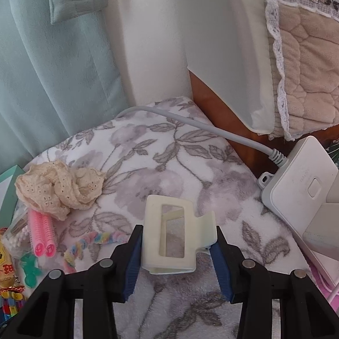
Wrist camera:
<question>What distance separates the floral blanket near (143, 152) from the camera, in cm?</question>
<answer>22.6 centimetres</answer>
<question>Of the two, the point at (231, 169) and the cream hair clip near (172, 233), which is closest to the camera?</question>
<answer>the cream hair clip near (172, 233)</answer>
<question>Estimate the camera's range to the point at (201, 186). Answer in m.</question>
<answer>0.174 metres</answer>
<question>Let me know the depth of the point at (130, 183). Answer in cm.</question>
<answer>19.8 centimetres</answer>
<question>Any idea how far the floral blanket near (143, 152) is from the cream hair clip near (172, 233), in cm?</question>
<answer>13.7 centimetres</answer>
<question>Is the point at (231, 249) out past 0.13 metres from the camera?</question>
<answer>no</answer>
